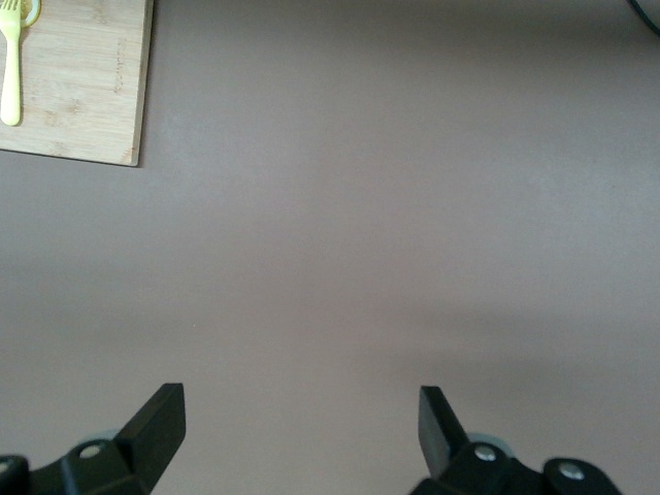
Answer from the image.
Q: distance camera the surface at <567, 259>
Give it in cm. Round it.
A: ~52 cm.
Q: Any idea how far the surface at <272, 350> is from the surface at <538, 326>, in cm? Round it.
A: ~36 cm.
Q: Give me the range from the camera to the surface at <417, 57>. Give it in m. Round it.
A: ~0.51 m.
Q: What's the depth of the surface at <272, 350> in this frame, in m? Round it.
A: ~0.54 m.
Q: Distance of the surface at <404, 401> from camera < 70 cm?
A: Yes.
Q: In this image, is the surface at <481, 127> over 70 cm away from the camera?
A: No.
